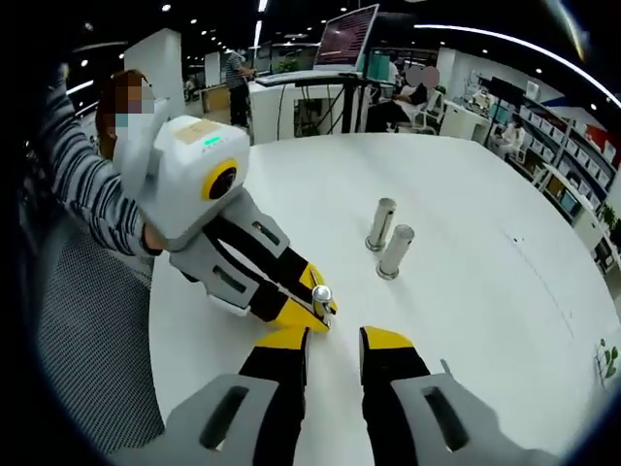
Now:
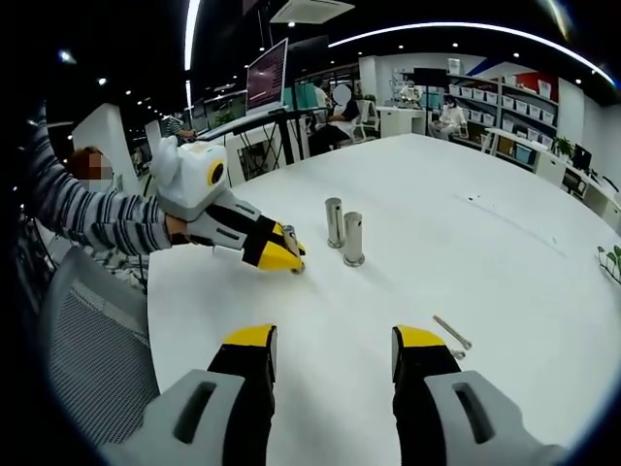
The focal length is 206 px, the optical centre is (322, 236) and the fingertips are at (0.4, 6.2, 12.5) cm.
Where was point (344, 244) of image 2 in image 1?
[382, 249]
